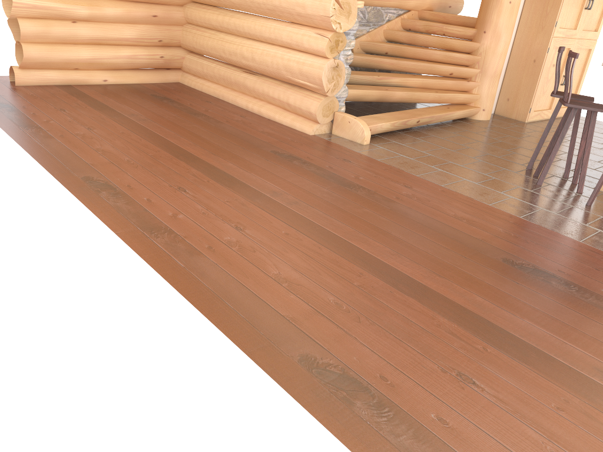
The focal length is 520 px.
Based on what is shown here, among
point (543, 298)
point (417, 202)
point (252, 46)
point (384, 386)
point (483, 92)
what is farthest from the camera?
point (483, 92)

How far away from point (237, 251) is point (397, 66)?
5.36m

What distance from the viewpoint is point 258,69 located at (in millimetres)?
6736

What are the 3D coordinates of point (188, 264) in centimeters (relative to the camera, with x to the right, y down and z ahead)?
(-68, 23, 315)

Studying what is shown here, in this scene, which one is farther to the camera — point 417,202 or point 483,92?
point 483,92

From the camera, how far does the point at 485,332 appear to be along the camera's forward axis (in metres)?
2.86

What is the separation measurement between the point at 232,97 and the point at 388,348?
5.33 m

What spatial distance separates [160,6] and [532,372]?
23.2ft

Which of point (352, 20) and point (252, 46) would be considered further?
point (252, 46)

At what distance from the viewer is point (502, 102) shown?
28.5 ft

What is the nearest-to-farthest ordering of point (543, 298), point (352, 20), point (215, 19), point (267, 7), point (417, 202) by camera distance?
1. point (543, 298)
2. point (417, 202)
3. point (352, 20)
4. point (267, 7)
5. point (215, 19)

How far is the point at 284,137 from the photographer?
19.6ft

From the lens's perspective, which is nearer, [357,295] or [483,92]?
[357,295]

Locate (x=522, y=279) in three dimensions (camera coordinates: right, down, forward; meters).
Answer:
(1.47, 0.36, 3.48)

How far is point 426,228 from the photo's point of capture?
407 centimetres

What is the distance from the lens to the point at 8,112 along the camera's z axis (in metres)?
5.59

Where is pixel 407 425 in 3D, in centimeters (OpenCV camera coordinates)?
(44, 83, 217)

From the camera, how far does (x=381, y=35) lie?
26.8 feet

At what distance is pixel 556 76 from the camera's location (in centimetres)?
553

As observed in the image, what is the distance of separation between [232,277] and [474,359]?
1.40 meters

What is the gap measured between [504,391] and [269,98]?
5068 mm

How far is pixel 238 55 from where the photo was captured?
6944mm

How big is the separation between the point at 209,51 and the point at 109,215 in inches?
177
